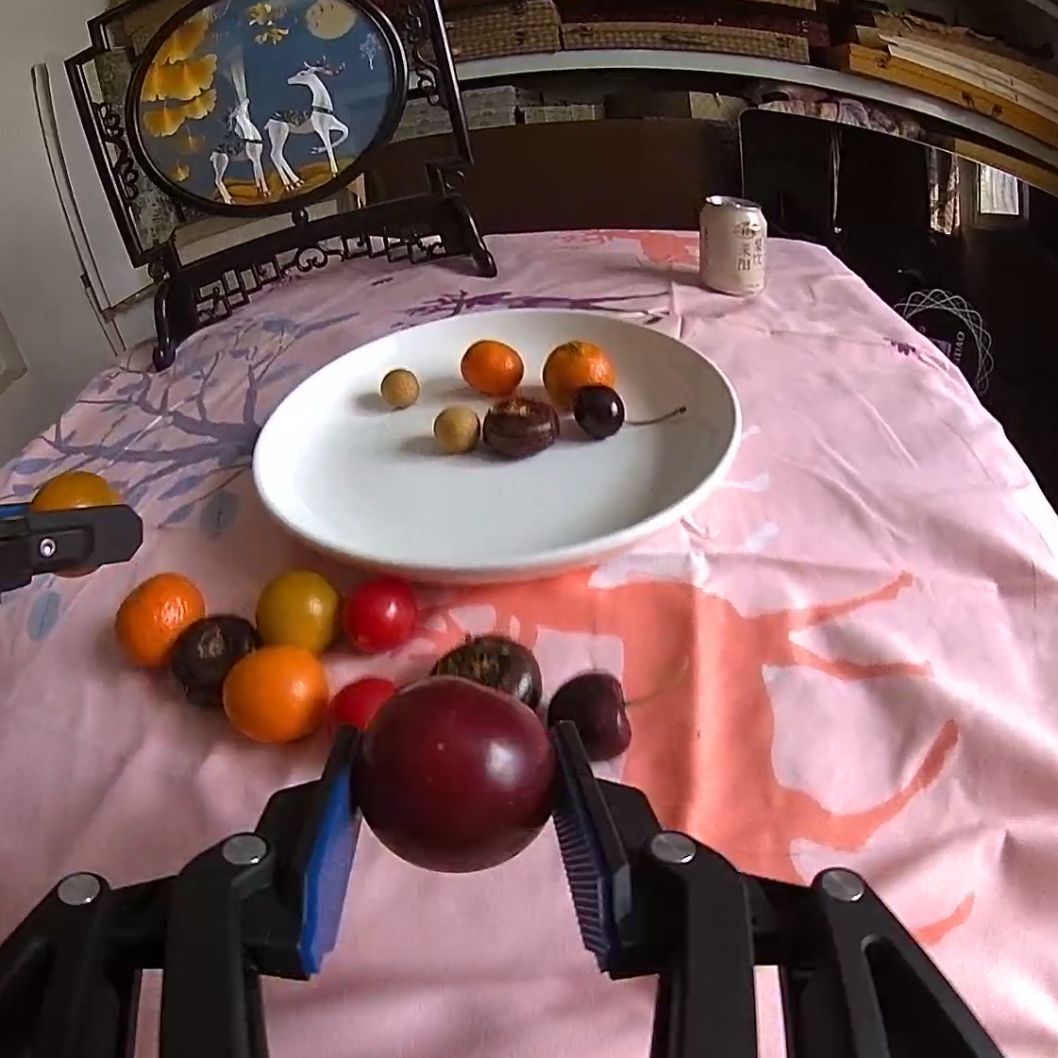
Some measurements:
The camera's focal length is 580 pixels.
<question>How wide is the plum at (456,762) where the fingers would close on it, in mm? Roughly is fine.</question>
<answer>38</answer>
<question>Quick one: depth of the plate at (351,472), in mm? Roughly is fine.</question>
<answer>309</answer>
